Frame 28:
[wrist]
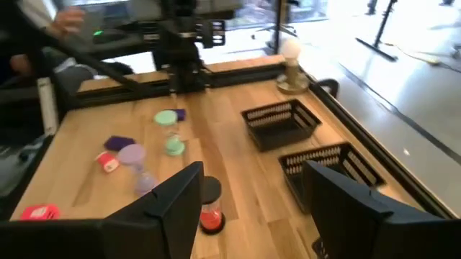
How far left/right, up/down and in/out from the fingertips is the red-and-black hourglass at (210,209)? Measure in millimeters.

left: 48 mm / down: 179 mm / forward: 186 mm

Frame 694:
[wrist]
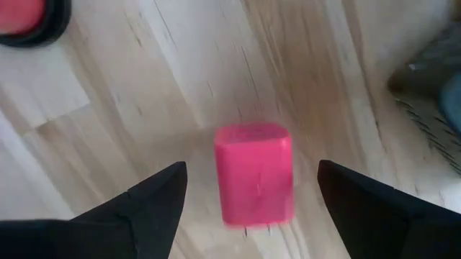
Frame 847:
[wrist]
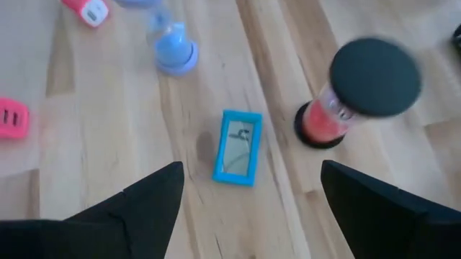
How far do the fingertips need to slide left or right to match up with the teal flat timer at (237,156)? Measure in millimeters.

left: 9 mm

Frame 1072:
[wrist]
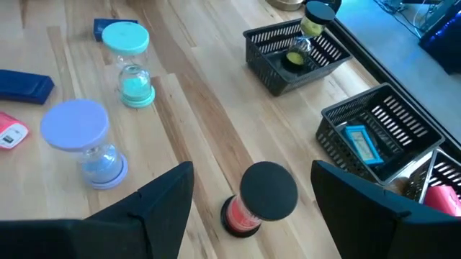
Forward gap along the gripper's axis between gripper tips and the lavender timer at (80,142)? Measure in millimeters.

about 58 mm

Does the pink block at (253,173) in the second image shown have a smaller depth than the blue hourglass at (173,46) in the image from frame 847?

yep

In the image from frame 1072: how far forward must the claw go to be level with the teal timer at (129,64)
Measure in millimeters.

about 171 mm

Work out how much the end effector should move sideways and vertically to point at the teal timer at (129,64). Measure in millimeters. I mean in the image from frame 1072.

left: 130 mm / up: 33 mm

